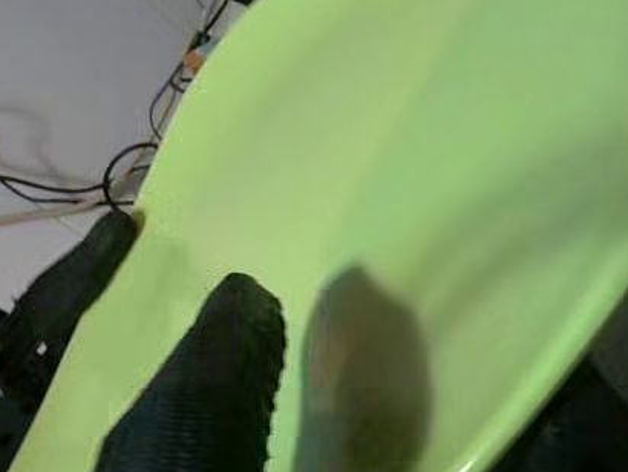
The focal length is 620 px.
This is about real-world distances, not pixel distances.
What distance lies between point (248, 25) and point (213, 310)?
18.9 cm

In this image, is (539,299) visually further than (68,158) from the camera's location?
No

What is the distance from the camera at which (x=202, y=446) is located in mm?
62

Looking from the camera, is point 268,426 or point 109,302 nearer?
point 268,426

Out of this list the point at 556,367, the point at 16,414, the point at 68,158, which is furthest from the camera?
the point at 68,158

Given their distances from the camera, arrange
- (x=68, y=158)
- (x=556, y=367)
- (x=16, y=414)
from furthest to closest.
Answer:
(x=68, y=158)
(x=16, y=414)
(x=556, y=367)

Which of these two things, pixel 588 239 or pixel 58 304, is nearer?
pixel 588 239

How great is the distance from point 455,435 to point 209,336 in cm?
3.3

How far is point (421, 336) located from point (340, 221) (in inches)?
2.19

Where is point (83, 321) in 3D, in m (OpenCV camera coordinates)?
(-0.093, 0.034, 0.248)

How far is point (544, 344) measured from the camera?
6.0cm

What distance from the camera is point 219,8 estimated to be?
0.67 metres

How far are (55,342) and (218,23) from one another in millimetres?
489

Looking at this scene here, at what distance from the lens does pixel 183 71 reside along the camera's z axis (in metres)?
0.75

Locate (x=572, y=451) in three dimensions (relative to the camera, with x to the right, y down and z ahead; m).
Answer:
(0.026, 0.022, 0.060)

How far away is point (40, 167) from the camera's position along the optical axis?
2.333 feet

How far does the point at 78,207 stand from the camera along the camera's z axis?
733mm

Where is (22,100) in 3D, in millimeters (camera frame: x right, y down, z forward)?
(-329, -153, 703)

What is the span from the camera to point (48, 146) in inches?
28.11

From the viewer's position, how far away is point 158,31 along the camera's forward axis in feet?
2.47

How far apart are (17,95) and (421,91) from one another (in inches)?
26.87

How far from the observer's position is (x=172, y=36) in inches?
29.87
